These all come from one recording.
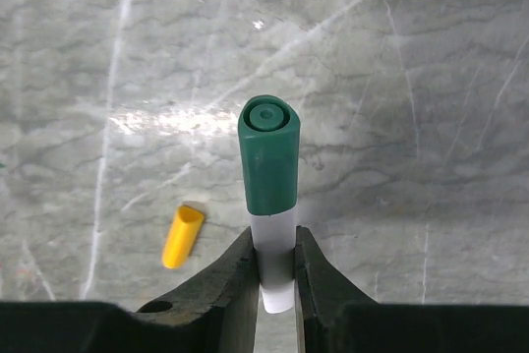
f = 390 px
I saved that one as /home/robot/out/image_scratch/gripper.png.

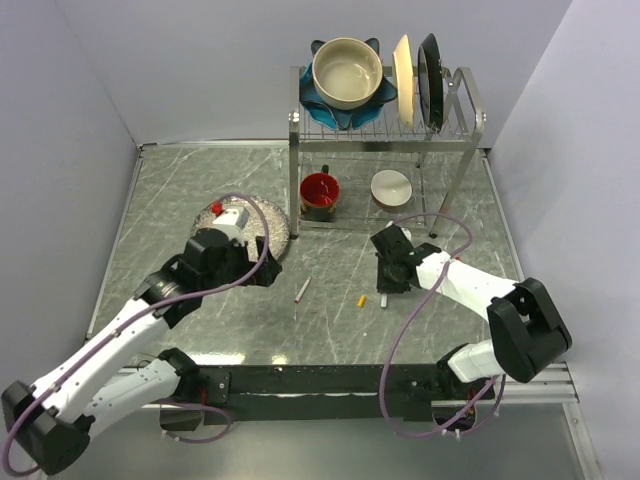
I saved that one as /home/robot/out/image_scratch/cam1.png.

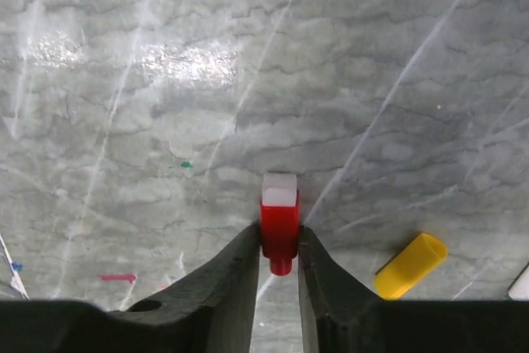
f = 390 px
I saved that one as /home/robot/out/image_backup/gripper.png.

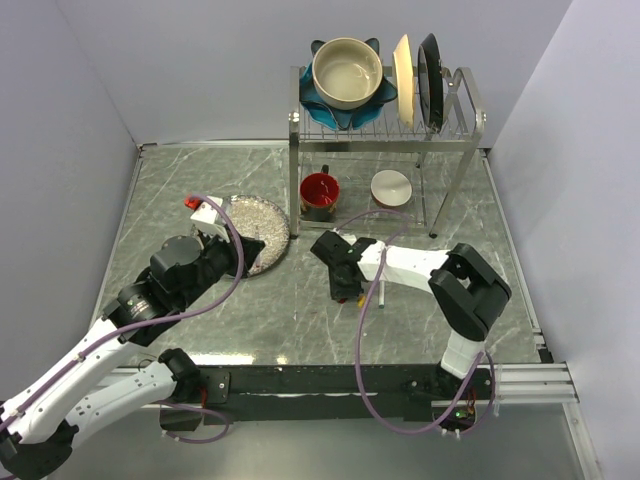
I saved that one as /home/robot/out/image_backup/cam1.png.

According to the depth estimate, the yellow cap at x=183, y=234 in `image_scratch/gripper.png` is 178 millimeters from the camera.
